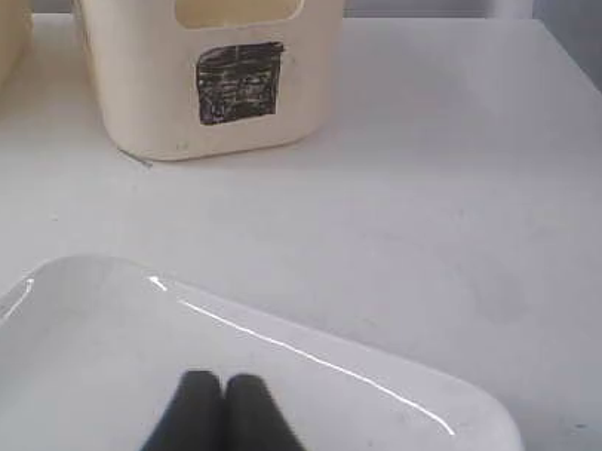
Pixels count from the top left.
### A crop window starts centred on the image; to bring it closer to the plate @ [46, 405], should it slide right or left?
left

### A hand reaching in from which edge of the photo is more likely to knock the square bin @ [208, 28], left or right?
left

